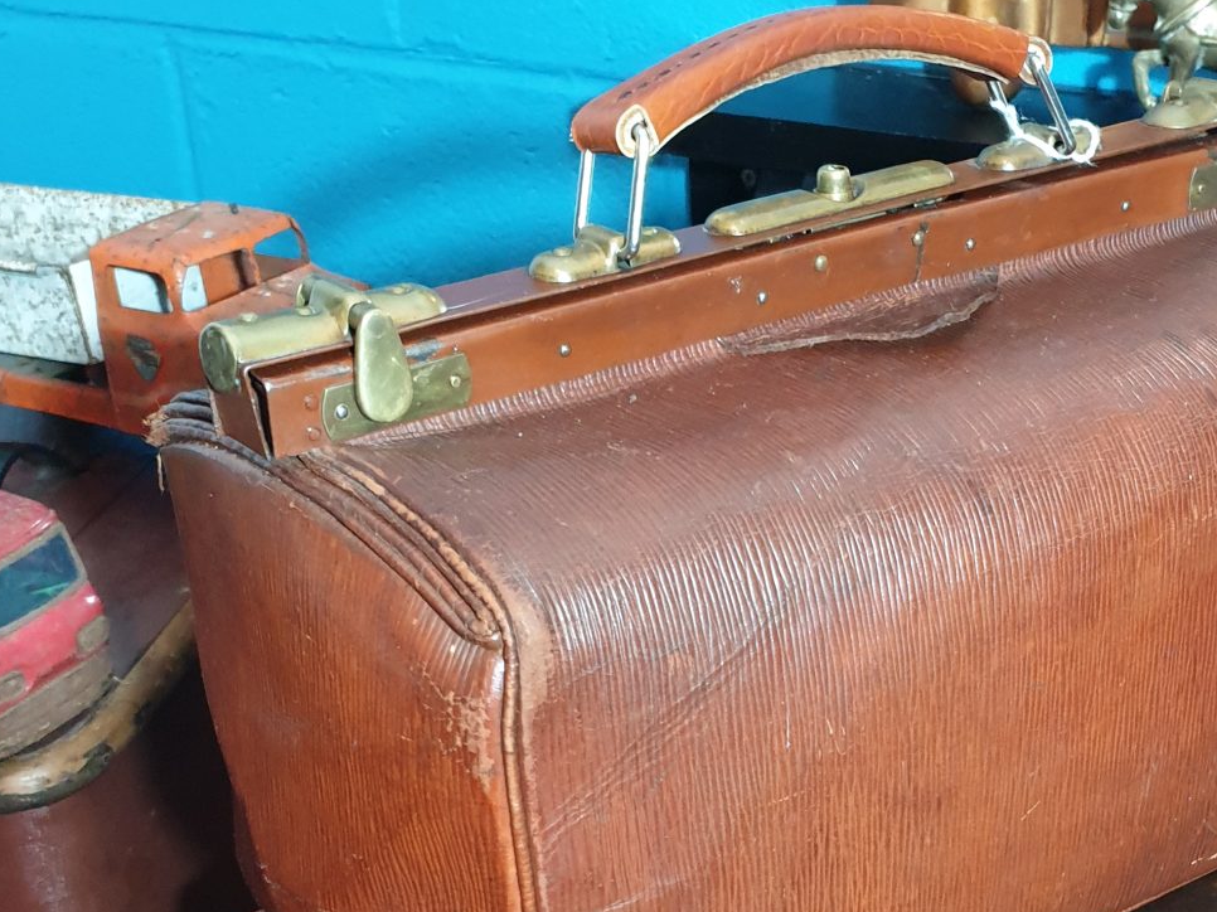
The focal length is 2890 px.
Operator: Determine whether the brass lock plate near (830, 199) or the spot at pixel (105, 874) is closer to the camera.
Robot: The brass lock plate near (830, 199)
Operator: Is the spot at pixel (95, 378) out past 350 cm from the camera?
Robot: No
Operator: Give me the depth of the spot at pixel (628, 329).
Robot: 94.0 cm
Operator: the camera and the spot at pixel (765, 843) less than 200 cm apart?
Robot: Yes
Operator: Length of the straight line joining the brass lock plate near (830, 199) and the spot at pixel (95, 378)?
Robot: 56.2 cm
